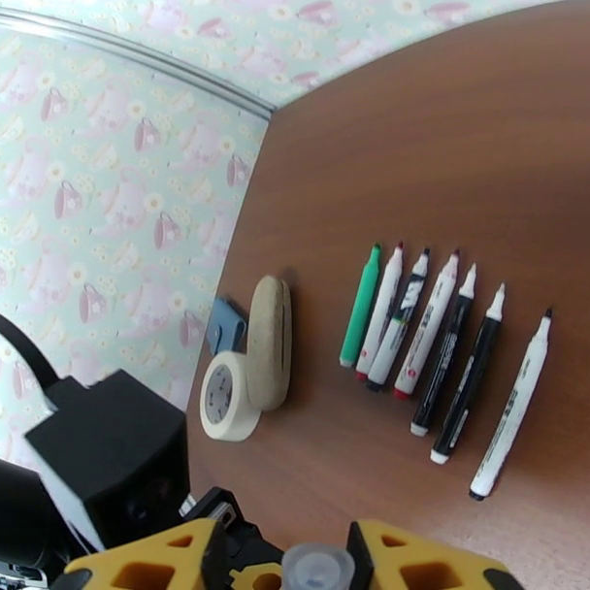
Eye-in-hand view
Q: Relative to the hand, does the tape roll fall on the left or right?
A: Left.
Q: how far forward along the tool axis is the tape roll relative to the finger tips
A: Roughly 328mm.
Q: Current distance from fingertips to the frosted cap located at (312,566)?
A: Roughly 13mm.
